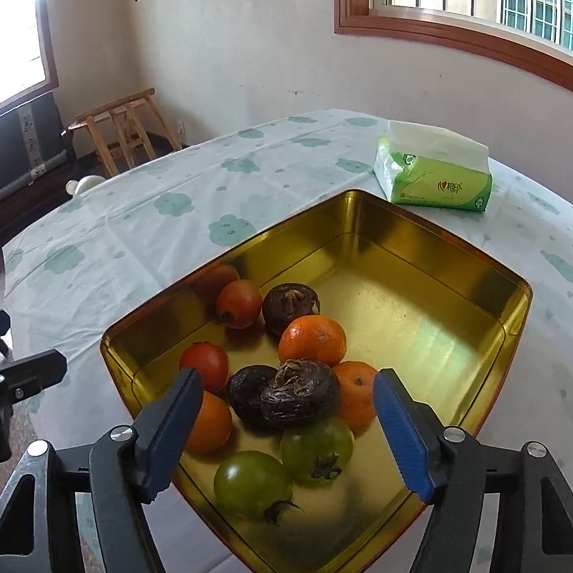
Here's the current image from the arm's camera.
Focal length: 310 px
### How wide is the dark brown wrinkled round fruit at pixel [303, 391] from the gripper's point of view?
0.036 m

### Which of the green tissue pack and the orange at pixel [316, 337] is at the front, depth-wise?
the orange

